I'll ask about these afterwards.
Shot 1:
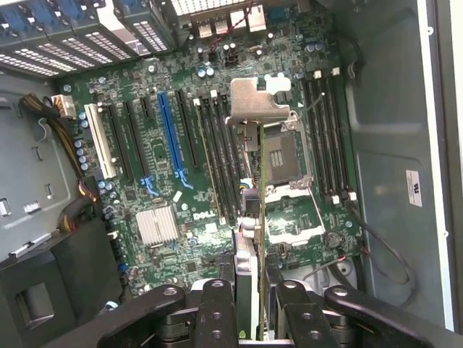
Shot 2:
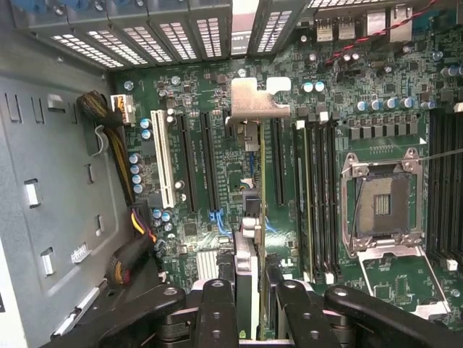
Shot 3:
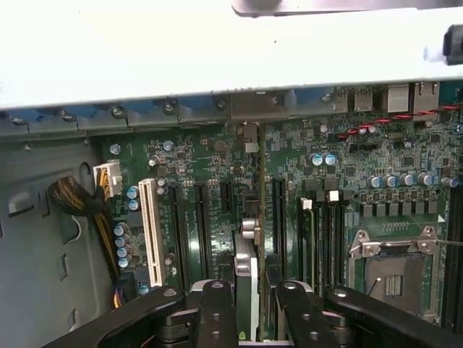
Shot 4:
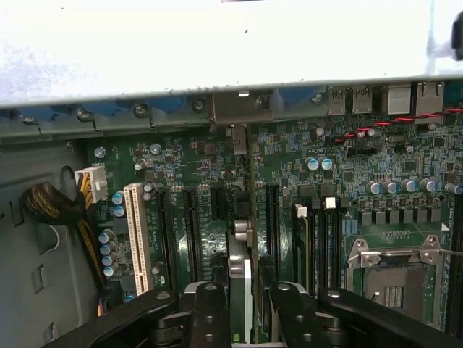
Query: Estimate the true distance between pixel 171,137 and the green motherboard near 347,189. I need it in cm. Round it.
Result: 14 cm
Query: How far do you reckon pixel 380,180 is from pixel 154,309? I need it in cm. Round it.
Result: 19 cm
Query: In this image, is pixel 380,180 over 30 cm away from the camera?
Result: no
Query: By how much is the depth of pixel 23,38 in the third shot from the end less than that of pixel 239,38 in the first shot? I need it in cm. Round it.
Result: 16 cm
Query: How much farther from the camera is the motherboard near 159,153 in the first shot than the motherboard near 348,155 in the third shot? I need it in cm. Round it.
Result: 11 cm
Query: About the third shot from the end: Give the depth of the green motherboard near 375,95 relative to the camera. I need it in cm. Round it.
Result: 25 cm
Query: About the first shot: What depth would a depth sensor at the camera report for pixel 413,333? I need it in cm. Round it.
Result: 8 cm
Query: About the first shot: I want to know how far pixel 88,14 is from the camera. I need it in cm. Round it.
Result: 21 cm
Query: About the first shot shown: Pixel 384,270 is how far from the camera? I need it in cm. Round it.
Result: 32 cm
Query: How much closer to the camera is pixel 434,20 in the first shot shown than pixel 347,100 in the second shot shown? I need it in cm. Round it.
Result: 7 cm
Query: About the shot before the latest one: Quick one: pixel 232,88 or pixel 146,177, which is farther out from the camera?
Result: pixel 146,177
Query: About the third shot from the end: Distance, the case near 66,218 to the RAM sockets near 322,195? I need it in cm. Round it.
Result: 21 cm
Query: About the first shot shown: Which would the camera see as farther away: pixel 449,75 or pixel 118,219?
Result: pixel 118,219
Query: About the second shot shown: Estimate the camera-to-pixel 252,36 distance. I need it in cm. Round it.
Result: 19 cm
